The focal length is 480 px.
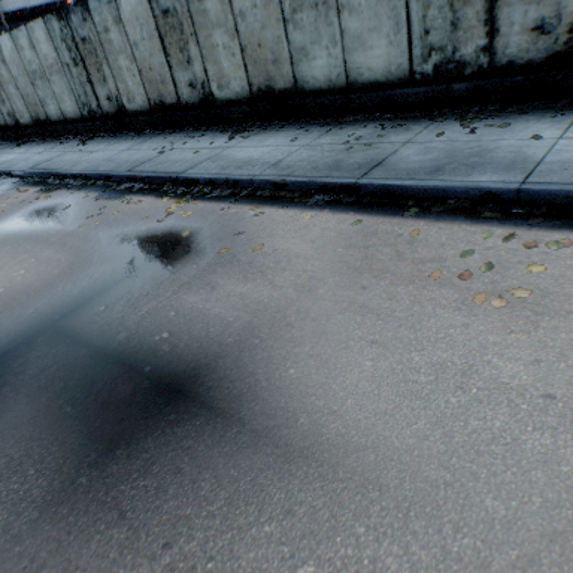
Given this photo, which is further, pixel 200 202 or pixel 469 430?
pixel 200 202

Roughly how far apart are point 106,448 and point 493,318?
121 inches

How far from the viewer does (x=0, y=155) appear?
15998 mm

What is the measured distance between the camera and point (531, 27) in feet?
23.0

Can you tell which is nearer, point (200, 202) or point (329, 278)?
point (329, 278)

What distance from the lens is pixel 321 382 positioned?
3564 mm

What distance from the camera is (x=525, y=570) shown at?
2.27m

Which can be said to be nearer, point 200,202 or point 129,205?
point 200,202

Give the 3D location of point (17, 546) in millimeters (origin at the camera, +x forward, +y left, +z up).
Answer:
(2801, 1687, -1629)

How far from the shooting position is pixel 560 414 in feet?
9.75

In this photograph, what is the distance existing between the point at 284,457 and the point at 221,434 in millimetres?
512

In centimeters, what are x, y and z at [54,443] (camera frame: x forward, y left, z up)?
(352, 181, -122)

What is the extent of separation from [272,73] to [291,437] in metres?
8.56

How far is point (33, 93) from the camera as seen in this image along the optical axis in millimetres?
15930

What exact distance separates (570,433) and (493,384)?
1.70ft

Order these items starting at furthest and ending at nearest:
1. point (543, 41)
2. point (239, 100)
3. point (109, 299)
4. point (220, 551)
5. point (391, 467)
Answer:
point (239, 100), point (543, 41), point (109, 299), point (391, 467), point (220, 551)

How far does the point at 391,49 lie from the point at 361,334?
6198mm

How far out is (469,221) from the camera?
523cm

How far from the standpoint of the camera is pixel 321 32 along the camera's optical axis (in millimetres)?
8785

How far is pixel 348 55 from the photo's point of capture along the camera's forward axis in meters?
8.73

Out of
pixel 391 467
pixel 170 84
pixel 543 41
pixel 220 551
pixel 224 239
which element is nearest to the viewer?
pixel 220 551

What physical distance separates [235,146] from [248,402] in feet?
22.8

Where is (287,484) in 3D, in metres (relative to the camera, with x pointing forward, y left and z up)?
(2.87, 0.01, -1.19)
